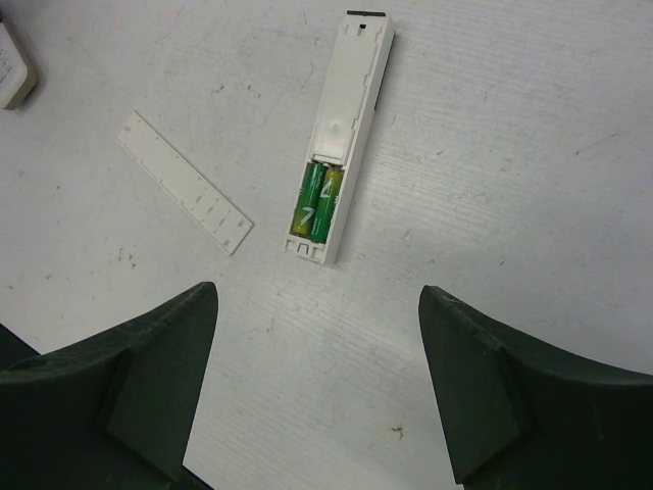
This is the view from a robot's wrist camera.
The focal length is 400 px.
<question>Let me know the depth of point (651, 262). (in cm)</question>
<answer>about 19.6 cm</answer>
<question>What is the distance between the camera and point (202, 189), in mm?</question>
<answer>about 294 mm</answer>
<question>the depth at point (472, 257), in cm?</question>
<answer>about 22.6 cm</answer>
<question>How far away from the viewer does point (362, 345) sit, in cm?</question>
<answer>about 24.6 cm</answer>
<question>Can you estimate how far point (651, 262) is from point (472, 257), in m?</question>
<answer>about 0.083 m</answer>
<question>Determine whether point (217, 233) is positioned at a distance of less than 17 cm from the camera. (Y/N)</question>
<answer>N</answer>
